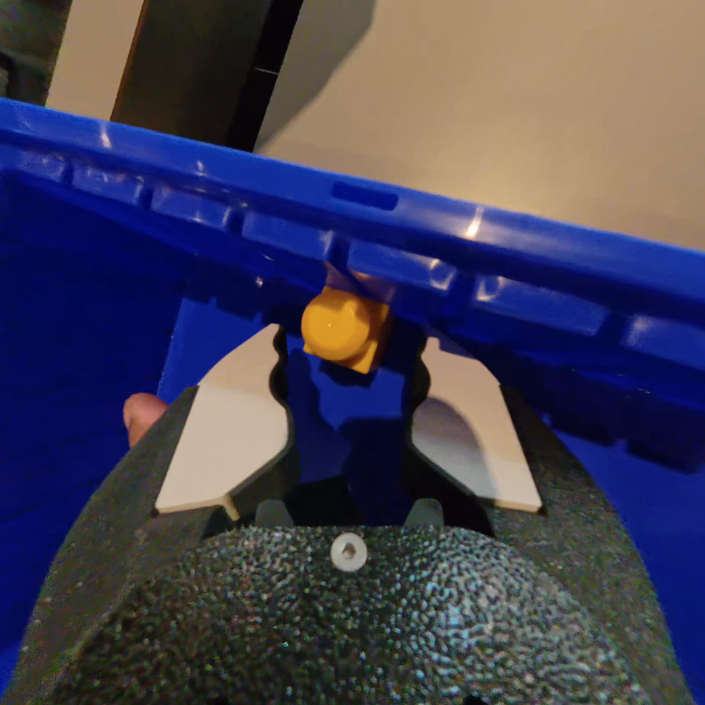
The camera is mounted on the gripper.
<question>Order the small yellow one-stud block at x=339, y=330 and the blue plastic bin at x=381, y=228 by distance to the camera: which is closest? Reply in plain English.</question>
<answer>That would be the blue plastic bin.</answer>
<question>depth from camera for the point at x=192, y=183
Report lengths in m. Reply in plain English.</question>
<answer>About 0.08 m.</answer>
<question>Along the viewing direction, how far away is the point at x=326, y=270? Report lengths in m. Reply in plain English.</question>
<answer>It's roughly 0.09 m from the lens.</answer>
